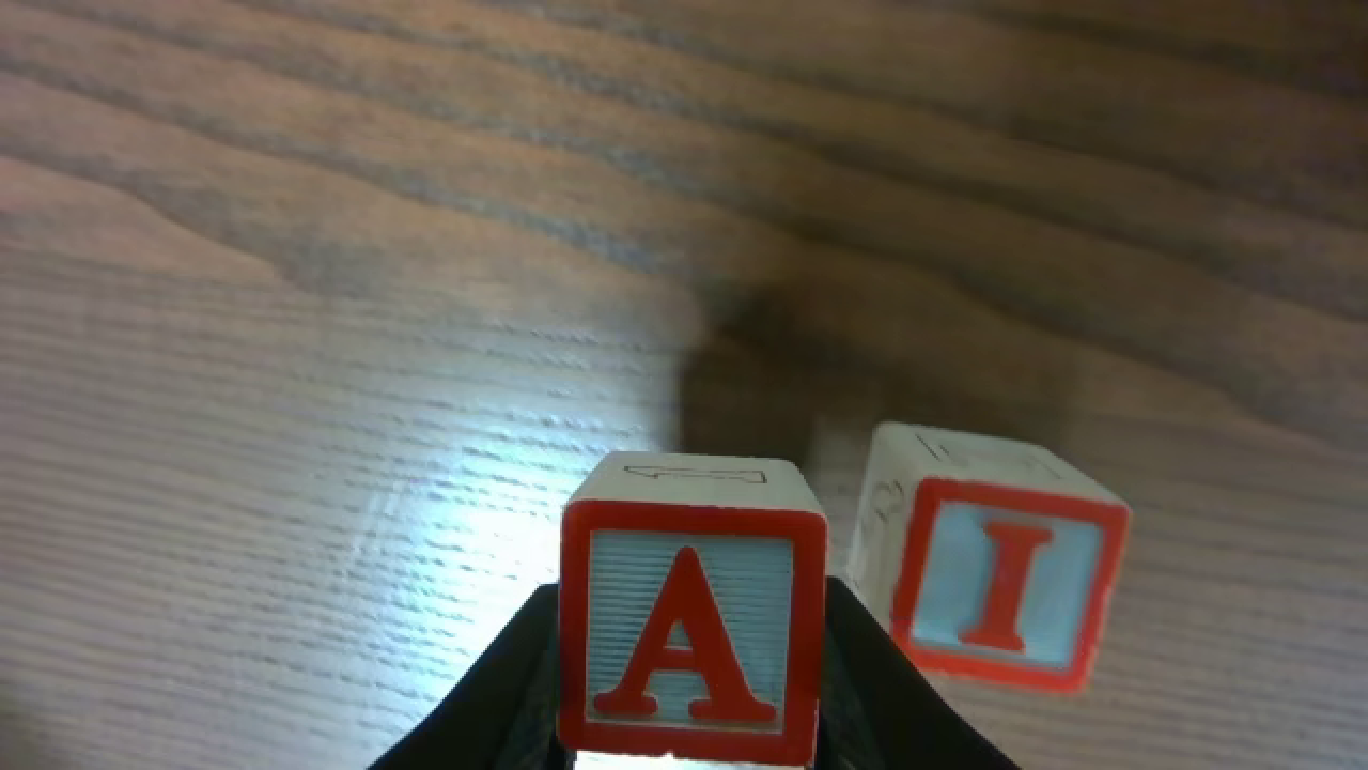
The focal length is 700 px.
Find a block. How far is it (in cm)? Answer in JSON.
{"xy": [691, 527], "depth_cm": 7.8}
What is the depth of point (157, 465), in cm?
14.0
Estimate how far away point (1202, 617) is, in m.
0.12
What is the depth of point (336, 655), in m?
0.14
